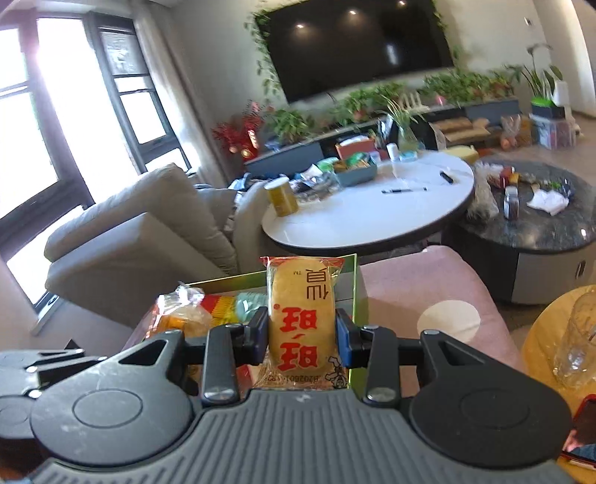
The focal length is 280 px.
- Point to the yellow rice cracker pack, then give the depth in centimetres. It may not be in the frame, in which case answer "unknown".
- (300, 328), 11.9 cm
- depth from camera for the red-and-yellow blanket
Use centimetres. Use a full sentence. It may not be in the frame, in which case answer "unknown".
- unknown
